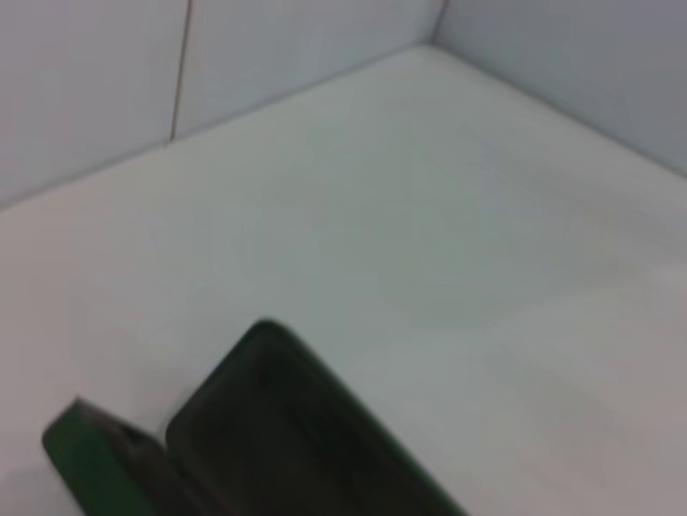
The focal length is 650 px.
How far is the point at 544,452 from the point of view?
0.316m

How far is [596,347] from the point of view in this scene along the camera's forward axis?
15.27 inches

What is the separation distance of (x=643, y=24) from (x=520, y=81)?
118 millimetres

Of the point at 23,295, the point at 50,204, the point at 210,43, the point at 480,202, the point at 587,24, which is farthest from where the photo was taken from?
the point at 587,24

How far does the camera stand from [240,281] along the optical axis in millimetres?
342

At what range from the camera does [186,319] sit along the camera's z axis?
31.2 cm

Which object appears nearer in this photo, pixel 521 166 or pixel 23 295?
pixel 23 295

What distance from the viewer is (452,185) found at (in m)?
0.481

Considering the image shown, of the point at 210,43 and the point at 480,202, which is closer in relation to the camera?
the point at 210,43

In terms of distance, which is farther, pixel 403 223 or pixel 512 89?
pixel 512 89

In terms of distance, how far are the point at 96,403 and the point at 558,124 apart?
1.669ft

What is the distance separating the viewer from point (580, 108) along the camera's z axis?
634 mm

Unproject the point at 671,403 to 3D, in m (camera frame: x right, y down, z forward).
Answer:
(0.187, 0.080, 0.369)

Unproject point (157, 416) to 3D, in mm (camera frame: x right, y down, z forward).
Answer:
(-74, 64, 271)

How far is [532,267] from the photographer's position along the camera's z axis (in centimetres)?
43.2

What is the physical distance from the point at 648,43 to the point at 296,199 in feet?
1.239

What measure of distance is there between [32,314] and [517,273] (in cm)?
28.3

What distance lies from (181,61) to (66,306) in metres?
0.160

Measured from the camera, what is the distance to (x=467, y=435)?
30.9 cm

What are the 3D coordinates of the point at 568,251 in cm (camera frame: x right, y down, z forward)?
(16.2, -0.7, 46.0)

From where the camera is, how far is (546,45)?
0.626m

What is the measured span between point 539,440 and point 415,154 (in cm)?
24.9

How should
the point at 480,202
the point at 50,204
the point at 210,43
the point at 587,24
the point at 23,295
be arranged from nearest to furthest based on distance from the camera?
1. the point at 23,295
2. the point at 50,204
3. the point at 210,43
4. the point at 480,202
5. the point at 587,24
